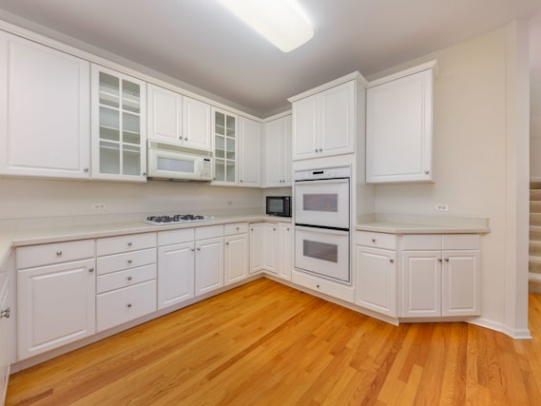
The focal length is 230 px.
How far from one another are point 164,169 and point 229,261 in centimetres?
130

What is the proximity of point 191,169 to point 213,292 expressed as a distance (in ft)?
4.82

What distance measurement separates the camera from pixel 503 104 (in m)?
2.00

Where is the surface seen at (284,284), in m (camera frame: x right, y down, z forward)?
(0.19, 1.11, 3.08)

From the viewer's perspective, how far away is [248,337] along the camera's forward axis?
195 centimetres

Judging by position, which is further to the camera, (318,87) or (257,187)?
(257,187)

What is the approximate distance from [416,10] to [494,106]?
1.12 m

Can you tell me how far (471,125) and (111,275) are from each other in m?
3.52

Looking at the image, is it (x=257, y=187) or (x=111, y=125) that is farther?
(x=257, y=187)

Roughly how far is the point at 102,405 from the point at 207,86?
10.7 feet

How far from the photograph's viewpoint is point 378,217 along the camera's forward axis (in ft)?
8.86

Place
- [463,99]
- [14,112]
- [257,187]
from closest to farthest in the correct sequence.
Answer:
[14,112], [463,99], [257,187]

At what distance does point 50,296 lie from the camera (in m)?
1.64

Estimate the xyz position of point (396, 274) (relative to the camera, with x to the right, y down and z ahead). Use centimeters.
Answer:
(115, 65, 207)

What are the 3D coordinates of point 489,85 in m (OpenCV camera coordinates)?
(2.02, -1.09, 2.07)

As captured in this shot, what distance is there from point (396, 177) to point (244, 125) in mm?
2157

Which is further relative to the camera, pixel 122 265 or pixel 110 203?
pixel 110 203

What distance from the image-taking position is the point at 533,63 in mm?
2623

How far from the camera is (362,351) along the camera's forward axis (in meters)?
1.76

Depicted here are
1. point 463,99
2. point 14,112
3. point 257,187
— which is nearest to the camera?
point 14,112

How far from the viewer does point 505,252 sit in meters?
1.98

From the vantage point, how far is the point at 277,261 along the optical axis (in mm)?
3075

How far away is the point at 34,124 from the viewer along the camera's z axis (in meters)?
1.79
